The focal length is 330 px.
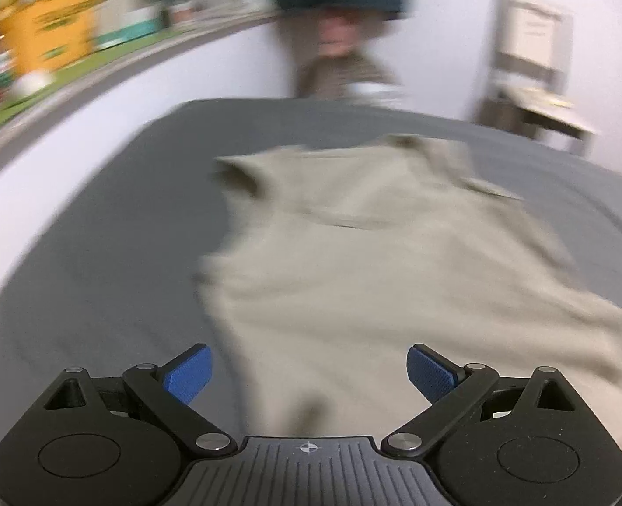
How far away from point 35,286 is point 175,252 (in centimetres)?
19.7

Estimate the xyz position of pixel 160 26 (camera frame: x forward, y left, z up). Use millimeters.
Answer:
(803, 487, 763)

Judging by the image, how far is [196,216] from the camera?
1.259 ft

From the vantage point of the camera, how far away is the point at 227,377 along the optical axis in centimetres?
24.5

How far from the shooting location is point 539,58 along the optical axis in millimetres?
1122

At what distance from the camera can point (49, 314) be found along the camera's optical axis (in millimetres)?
269

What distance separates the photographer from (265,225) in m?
0.369

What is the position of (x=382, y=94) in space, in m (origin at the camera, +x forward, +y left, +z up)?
(1.396, -0.338, 0.755)

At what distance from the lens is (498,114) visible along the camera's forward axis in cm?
134.4

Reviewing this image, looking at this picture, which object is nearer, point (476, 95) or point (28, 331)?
point (28, 331)

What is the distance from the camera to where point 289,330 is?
0.274 m

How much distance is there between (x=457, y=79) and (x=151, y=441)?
184.7 cm

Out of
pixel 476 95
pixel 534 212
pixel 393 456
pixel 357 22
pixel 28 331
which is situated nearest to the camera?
pixel 393 456

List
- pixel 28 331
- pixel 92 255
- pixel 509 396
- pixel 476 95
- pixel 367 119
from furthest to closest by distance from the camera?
pixel 476 95
pixel 367 119
pixel 92 255
pixel 28 331
pixel 509 396

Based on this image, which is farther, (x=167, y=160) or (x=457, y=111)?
(x=457, y=111)

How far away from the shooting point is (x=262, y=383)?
0.791 ft

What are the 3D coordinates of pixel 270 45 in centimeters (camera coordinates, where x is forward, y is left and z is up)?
(113.2, 16.1, 85.0)

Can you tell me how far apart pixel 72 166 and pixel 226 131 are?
288 mm

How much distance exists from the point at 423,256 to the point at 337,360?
0.155 meters

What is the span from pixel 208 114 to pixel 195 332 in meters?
0.517

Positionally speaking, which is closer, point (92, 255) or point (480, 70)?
point (92, 255)

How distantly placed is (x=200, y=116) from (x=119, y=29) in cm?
52.5

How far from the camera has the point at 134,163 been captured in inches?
19.13
